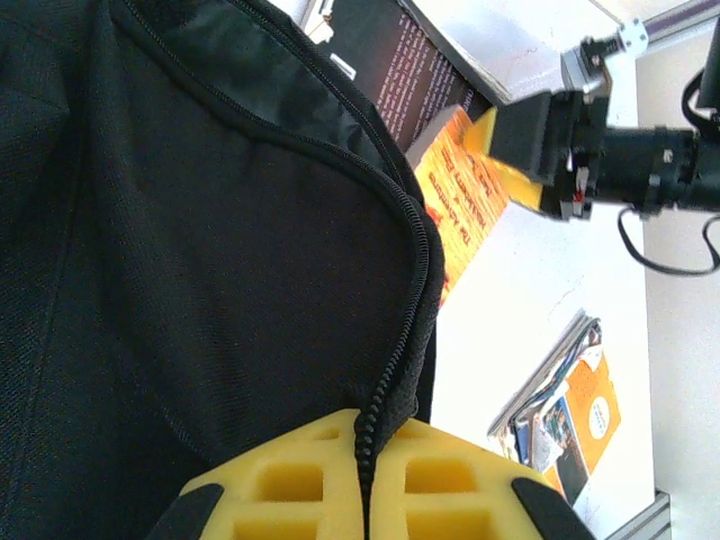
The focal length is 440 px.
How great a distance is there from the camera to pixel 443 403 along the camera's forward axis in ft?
1.25

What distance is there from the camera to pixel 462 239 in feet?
1.20

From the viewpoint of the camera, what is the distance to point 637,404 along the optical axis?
0.62 meters

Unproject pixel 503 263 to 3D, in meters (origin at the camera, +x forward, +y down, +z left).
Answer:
(0.443, -0.004, -0.142)

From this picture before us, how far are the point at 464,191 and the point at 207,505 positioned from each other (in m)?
0.34

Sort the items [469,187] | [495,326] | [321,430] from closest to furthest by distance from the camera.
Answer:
[321,430] < [469,187] < [495,326]

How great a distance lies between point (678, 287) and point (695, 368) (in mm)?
122

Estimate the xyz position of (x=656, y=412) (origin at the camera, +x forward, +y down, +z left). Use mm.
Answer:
(688, 228, -464)

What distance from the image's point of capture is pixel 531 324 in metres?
0.47

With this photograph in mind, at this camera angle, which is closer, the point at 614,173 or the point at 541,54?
the point at 614,173

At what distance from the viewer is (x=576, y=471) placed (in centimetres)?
49.7

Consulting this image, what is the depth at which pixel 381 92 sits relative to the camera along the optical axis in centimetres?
34.2

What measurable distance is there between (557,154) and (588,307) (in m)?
0.32

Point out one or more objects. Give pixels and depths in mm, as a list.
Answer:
- orange-and-white book [568, 411]: 484 mm
- orange-and-black book [461, 191]: 362 mm

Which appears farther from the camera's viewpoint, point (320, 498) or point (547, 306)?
point (547, 306)

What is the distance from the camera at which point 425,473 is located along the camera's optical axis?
7.2 centimetres

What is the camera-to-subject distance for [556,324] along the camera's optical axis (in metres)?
0.50

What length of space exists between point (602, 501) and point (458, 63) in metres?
0.54
